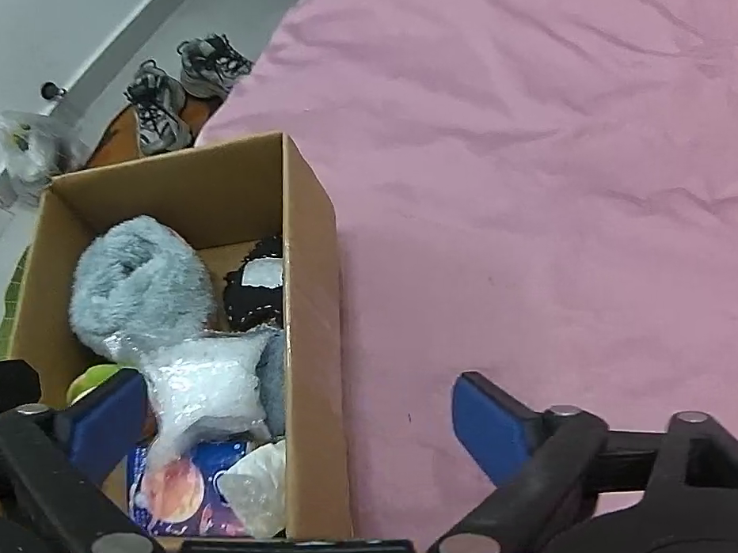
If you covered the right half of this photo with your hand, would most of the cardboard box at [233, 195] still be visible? yes
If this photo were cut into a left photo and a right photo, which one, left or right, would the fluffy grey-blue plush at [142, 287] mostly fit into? left
